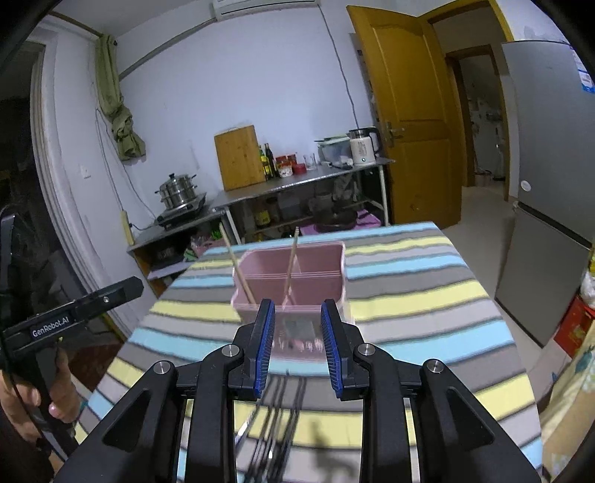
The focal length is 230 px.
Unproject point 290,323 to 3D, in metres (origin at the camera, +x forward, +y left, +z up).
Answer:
(0.266, 0.006, -0.089)

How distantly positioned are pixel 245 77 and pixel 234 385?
184.9cm

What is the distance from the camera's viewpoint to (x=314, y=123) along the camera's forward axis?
1546 millimetres

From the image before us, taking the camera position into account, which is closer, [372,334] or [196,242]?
[372,334]

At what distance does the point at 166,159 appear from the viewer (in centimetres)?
145.4

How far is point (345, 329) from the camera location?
94 mm

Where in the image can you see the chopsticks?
(238, 264)

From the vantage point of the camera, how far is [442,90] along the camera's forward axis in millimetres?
1206

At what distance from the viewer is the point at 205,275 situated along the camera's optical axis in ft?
1.923

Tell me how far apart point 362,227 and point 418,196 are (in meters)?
0.586

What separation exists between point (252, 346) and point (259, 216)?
1585mm

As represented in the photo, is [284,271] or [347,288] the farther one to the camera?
[347,288]

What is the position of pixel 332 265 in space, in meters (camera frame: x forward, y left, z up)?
(0.312, -0.050, -0.022)

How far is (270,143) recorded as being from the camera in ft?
5.131

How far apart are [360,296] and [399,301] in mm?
73

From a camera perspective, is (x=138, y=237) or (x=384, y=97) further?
(x=138, y=237)

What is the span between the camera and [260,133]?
1.521 m

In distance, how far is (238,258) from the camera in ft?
2.142
